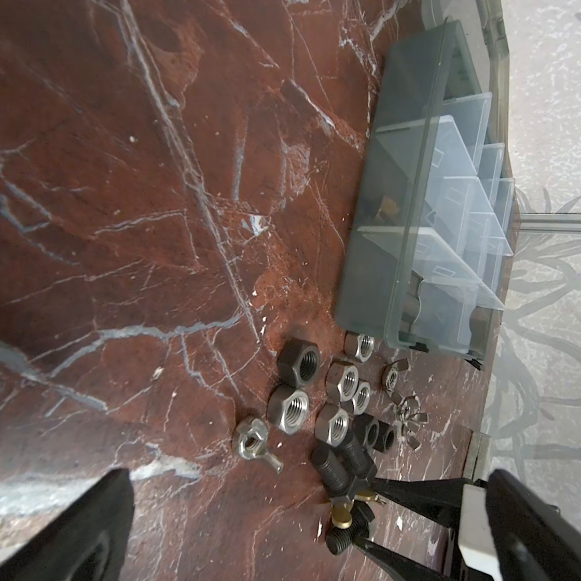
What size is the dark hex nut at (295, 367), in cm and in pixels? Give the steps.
Real span: about 2.4 cm
Endpoints: (290, 384), (305, 341)
Span in the image = sqrt((305 - 290)^2 + (384 - 341)^2) = 46 px
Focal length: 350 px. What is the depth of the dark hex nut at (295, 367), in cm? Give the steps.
Distance from the camera = focal length * real span / span in the image = 350 * 2.4 / 46 = 18.3 cm
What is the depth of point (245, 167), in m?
0.166
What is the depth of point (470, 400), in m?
0.629
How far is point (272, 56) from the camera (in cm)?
17.0
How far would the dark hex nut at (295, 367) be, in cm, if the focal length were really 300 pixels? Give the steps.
Distance from the camera = focal length * real span / span in the image = 300 * 2.4 / 46 = 15.7 cm
